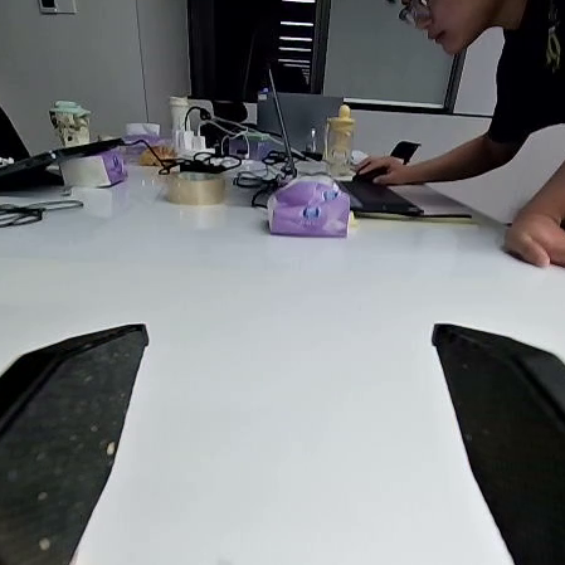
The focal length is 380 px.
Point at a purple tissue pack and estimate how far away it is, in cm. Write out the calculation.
Location: (308, 208)
Endpoints: (268, 206), (349, 206)
Apparent size = 349 − 268 = 81 px
Actual size ≈ 11.9 cm
Depth = focal length × actual size / apparent size = 380 × 11.9 / 81 = 55.8 cm
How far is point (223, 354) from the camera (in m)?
0.285
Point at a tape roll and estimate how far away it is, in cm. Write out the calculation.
Location: (189, 189)
Endpoints: (169, 189), (224, 189)
Apparent size = 224 − 169 = 55 px
Actual size ≈ 10.0 cm
Depth = focal length × actual size / apparent size = 380 × 10.0 / 55 = 69.1 cm
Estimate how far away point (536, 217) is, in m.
0.538
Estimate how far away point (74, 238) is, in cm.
50.2
